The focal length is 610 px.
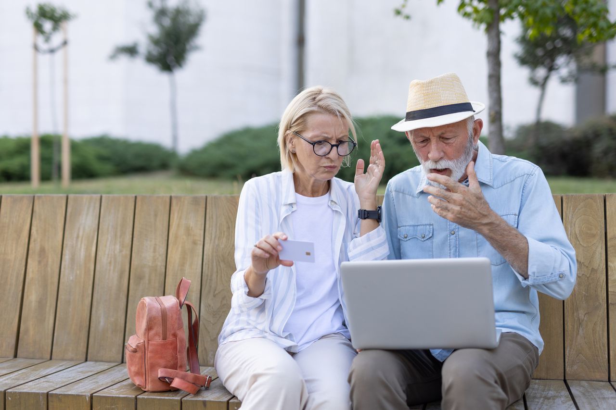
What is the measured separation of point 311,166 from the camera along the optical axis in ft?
8.87

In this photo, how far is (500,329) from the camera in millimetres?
2336

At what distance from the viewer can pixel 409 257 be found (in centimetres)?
266

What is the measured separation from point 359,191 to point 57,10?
295 inches

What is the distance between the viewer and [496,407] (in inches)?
79.7

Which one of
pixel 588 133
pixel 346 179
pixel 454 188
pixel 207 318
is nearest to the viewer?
pixel 454 188

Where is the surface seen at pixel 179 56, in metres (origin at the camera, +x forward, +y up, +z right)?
(12.02, 2.94, -2.56)

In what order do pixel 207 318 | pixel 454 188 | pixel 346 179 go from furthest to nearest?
pixel 346 179 → pixel 207 318 → pixel 454 188

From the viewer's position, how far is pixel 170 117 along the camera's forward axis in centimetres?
1468

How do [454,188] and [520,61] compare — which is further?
[520,61]

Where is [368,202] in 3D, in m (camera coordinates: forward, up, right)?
(2.66, 0.01, 0.27)

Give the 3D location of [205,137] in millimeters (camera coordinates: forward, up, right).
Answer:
(14961, 1677, -2540)

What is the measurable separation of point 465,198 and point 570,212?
3.19ft

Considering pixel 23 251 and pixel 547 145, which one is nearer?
pixel 23 251

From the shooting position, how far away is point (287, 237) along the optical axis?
2.22 metres

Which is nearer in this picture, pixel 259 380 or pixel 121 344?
pixel 259 380

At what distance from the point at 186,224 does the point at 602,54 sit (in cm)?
1186

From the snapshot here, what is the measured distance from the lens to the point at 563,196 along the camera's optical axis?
115 inches

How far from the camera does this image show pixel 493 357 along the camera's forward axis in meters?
2.12

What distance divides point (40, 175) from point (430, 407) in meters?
10.3

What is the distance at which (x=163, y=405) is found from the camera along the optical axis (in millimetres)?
2457

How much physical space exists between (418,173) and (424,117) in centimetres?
32

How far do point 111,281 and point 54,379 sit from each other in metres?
0.62
